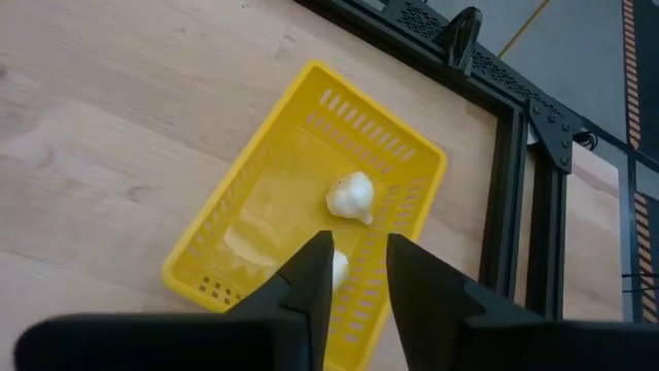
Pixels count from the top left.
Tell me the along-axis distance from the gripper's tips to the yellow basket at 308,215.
4.8 in
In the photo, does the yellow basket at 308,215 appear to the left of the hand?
yes
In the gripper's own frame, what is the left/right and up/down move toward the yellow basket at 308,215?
1.1 in left and 1.9 in down
